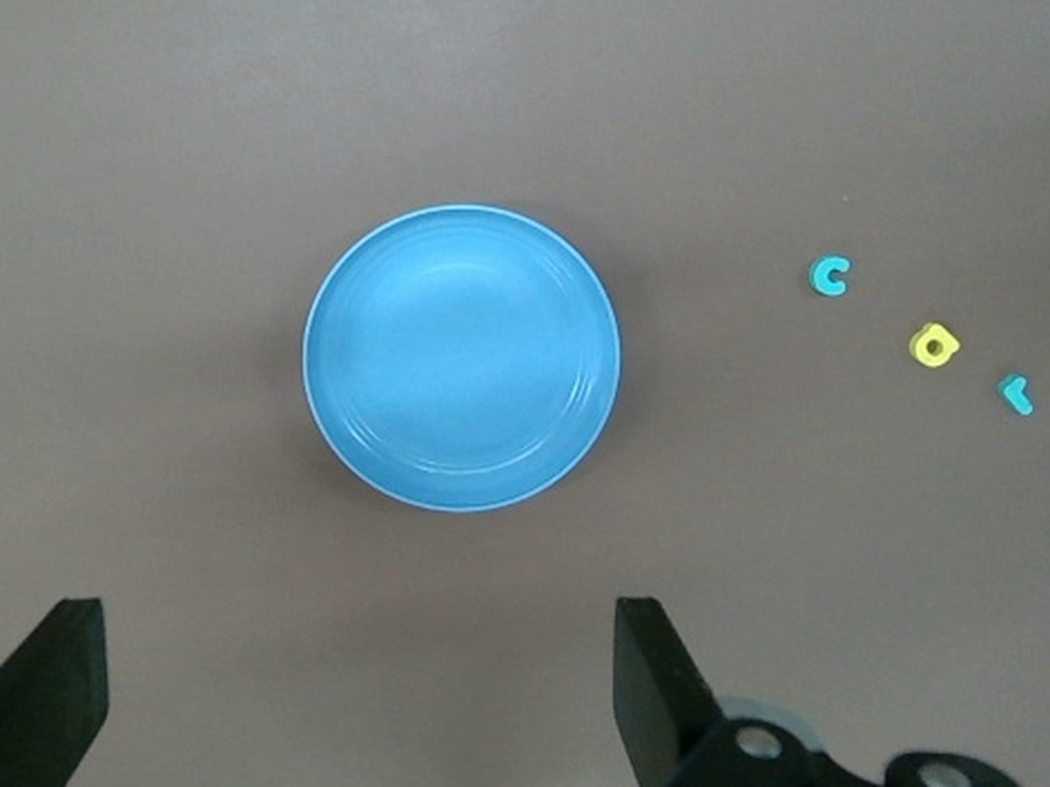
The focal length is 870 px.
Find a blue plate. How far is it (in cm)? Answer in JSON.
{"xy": [462, 331], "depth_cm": 55.2}
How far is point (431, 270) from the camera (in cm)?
54.5
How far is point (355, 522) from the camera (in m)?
0.581
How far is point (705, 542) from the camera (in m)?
0.581
